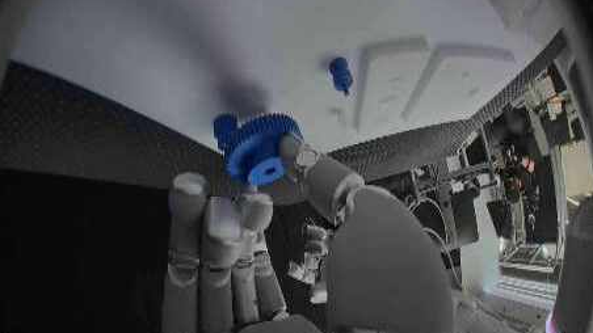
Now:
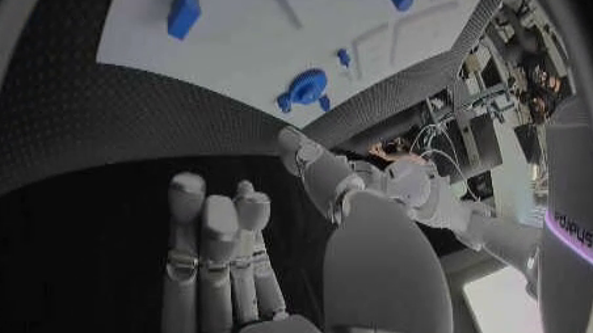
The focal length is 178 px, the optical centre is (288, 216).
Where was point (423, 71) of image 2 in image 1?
[429, 137]
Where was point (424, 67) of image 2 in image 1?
[433, 132]
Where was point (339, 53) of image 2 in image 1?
[334, 64]
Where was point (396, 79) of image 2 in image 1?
[398, 139]
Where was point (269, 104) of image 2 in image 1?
[205, 130]
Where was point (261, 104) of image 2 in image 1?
[190, 127]
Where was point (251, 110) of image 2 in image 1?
[176, 134]
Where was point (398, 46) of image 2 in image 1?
[423, 90]
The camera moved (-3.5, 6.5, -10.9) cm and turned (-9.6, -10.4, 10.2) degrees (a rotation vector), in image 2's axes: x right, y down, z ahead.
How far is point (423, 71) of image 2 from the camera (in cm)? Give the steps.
Match in image 1: (429, 137)
Lens distortion: too large to triangulate
Estimated depth ≈ 30.2 cm
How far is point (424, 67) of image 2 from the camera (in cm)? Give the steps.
Match in image 1: (433, 132)
Lens distortion: too large to triangulate
Estimated depth ≈ 28.2 cm
